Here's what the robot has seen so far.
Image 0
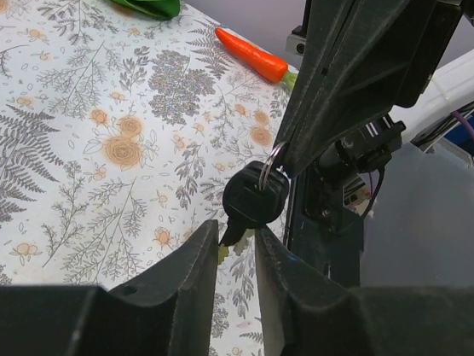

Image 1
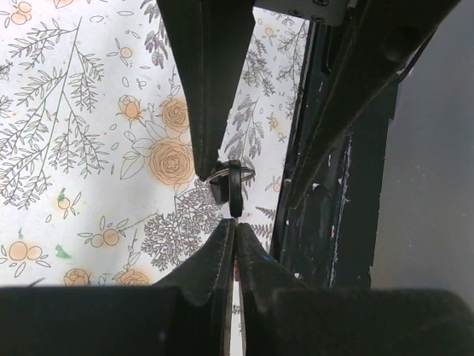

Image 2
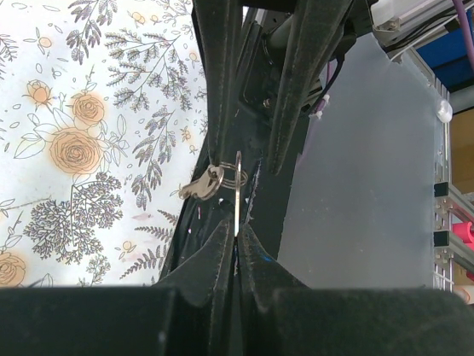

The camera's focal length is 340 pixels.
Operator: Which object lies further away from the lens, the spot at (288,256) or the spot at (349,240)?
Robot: spot at (349,240)
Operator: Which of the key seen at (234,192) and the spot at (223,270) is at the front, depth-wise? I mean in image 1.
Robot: spot at (223,270)
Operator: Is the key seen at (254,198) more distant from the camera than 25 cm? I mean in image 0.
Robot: No
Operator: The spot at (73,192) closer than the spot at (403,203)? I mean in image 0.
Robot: Yes
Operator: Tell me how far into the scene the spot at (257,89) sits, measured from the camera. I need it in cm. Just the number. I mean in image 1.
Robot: 33.0
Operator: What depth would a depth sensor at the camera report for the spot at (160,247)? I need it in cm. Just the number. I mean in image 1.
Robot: 26.9
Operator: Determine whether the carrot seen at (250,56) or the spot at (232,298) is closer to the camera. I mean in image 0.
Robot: spot at (232,298)
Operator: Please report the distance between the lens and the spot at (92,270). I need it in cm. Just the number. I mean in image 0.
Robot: 32.4
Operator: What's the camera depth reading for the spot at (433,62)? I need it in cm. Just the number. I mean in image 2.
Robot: 211.9
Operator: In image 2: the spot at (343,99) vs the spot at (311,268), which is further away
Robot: spot at (343,99)
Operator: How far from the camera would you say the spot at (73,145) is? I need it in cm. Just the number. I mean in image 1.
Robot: 25.3
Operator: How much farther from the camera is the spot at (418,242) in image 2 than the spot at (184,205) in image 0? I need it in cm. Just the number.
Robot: 19.2
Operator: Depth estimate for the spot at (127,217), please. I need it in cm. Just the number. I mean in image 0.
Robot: 36.8
